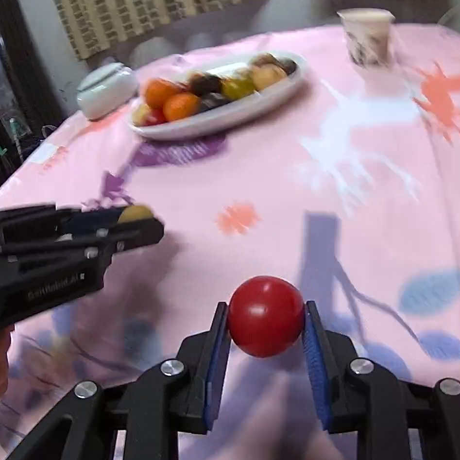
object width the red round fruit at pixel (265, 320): 3 cm.
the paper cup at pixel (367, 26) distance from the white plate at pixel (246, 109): 20 cm.
